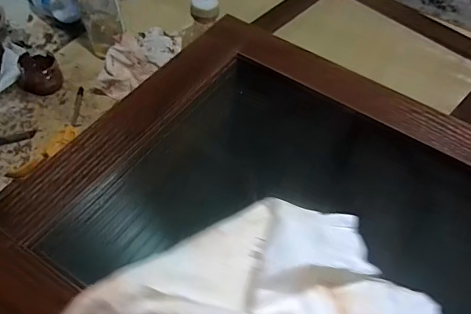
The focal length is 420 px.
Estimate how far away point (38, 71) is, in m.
0.73
